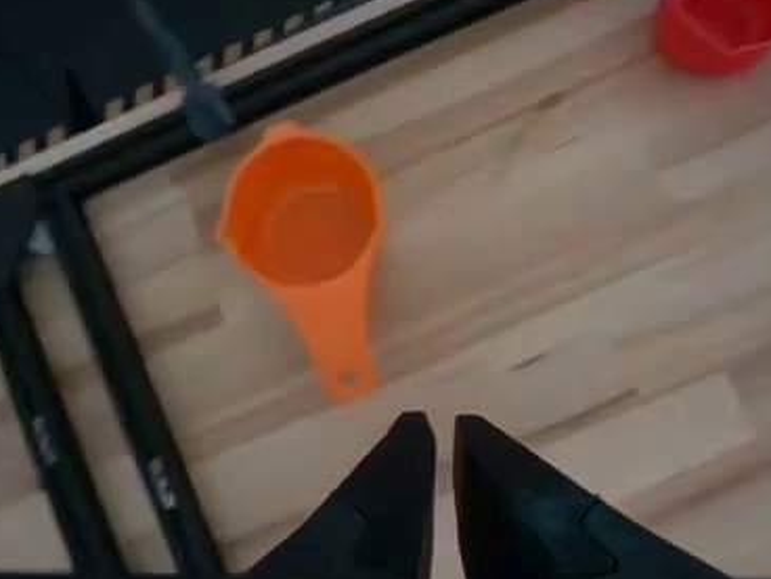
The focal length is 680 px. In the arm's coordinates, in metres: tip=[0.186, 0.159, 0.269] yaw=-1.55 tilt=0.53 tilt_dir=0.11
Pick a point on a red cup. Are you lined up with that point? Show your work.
Red cup: pixel (749, 1)
Going straight down, the gripper lands at: (437, 456)
Offset right in the image: about 0.184 m
Offset up in the image: about 0.259 m
Image right, in the arm's axes = (cos(yaw), sin(yaw)) = (cos(-1.55), sin(-1.55)) = (0.021, -1.000)
Image up, in the arm's axes = (-sin(yaw), cos(yaw)) = (1.000, 0.021)
Move = offset right * image right + offset up * image up = 0.184 * (0.021, -1.000) + 0.259 * (1.000, 0.021) = (0.263, -0.179) m
Target = tip + move = (0.186, 0.159) + (0.263, -0.179) = (0.449, -0.020) m
Length of the move = sqrt(0.263^2 + (-0.179)^2) = 0.318 m
Lined up (within 0.02 m)? 0.318 >= 0.02, so no
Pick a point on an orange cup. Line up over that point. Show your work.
Orange cup: pixel (300, 221)
Going straight down, the gripper lands at: (437, 456)
Offset right in the image: about -0.080 m
Offset up in the image: about 0.139 m
Image right, in the arm's axes = (cos(yaw), sin(yaw)) = (cos(-1.55), sin(-1.55)) = (0.021, -1.000)
Image up, in the arm's axes = (-sin(yaw), cos(yaw)) = (1.000, 0.021)
Move = offset right * image right + offset up * image up = -0.080 * (0.021, -1.000) + 0.139 * (1.000, 0.021) = (0.137, 0.083) m
Target = tip + move = (0.186, 0.159) + (0.137, 0.083) = (0.323, 0.242) m
Length of the move = sqrt(0.137^2 + 0.083^2) = 0.160 m
Already lined up (within 0.02 m)? 0.160 >= 0.02, so no
